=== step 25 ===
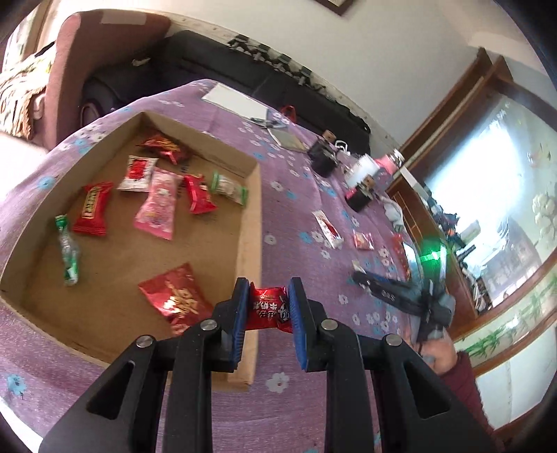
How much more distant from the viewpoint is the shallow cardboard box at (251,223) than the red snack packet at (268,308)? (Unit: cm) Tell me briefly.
I'd say 14.1 centimetres.
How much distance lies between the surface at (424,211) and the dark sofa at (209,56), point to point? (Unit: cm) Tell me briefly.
175.9 centimetres or so.
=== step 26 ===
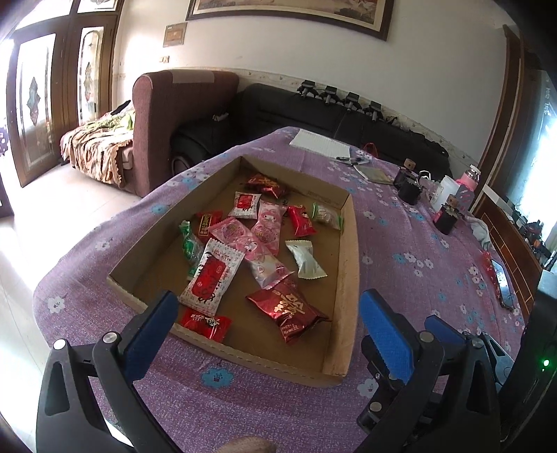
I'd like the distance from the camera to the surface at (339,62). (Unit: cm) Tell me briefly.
Depth: 125.6 centimetres.
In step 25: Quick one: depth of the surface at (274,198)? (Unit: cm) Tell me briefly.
Close to 35.0 centimetres.
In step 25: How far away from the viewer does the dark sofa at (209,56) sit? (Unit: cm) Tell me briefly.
108.1 centimetres, roughly.
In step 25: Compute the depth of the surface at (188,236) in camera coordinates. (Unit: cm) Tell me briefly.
That's 21.4 centimetres.
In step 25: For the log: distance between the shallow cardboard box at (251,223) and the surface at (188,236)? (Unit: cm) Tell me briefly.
Somewhere around 7.4 centimetres.
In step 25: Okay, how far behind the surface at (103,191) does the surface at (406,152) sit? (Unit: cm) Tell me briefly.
The surface at (406,152) sits 131.1 centimetres further back.
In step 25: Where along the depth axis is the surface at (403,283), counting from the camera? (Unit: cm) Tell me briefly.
It's roughly 30.0 centimetres from the lens.
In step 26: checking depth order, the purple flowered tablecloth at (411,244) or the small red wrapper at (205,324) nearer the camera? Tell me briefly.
The small red wrapper is closer.
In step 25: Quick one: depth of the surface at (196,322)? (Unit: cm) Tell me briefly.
14.7 centimetres, roughly.
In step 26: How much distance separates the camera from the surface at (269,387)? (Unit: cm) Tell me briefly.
Looks like 13.8 centimetres.
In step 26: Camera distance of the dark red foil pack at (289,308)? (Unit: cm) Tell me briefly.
Looks like 17.4 centimetres.
